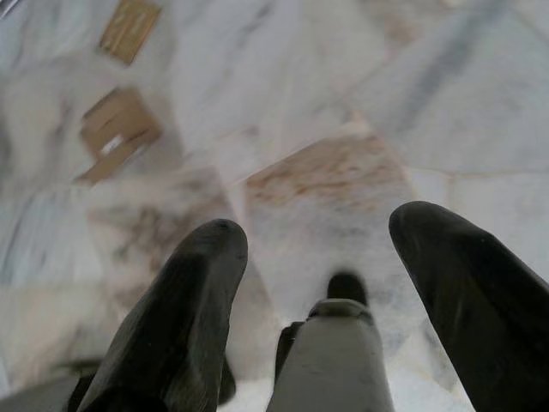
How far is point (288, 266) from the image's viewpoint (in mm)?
642

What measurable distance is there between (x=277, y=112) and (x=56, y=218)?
1.861 feet

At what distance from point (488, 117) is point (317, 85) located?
302 millimetres

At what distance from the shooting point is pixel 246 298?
2.146ft

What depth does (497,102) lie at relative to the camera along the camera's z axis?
0.59 metres

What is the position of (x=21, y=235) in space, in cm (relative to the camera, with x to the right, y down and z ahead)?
(-60.2, 7.6, 82.1)

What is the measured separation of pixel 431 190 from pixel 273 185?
28.1 cm

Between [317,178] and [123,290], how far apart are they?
0.47 meters

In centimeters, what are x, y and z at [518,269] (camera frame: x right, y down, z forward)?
(4.5, 1.2, 6.5)

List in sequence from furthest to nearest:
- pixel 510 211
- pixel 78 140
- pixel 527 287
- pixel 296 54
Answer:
1. pixel 78 140
2. pixel 296 54
3. pixel 510 211
4. pixel 527 287

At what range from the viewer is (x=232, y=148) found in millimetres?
689

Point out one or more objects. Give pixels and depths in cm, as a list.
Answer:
- tan packet [129,28]: 79.0 cm
- cardboard box [118,132]: 76.8 cm

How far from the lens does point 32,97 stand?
835mm

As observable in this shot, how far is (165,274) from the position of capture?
0.07 m

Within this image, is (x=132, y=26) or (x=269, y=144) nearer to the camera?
(x=269, y=144)

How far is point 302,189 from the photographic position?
65.0 centimetres

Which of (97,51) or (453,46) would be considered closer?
(453,46)

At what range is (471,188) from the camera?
0.59 meters
